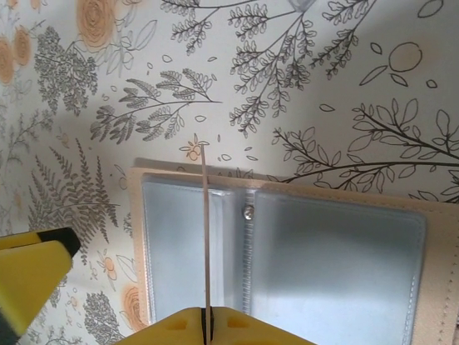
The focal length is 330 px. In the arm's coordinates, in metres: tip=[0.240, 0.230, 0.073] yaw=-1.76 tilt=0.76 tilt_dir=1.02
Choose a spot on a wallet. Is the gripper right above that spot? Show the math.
Wallet: at (333, 267)
Where the gripper would land: (294, 265)
Error right in the picture ≈ 0.015 m
Error up in the picture ≈ 0.002 m
Picture right, in the arm's axes = (cos(yaw), sin(yaw)) = (cos(-1.76), sin(-1.76)) = (-0.188, -0.982)
Picture up, in the arm's axes = (-sin(yaw), cos(yaw)) = (0.982, -0.188)
Move = error right × picture right + error up × picture up = 0.015 × (-0.188, -0.982) + 0.002 × (0.982, -0.188) = (-0.001, -0.015) m
Goal = tip + move = (0.240, 0.230) + (-0.001, -0.015) = (0.239, 0.215) m
Length of the move = √((-0.001)² + (-0.015)²) = 0.015 m
Lined up (within 0.02 m)? 0.015 < 0.02, so yes
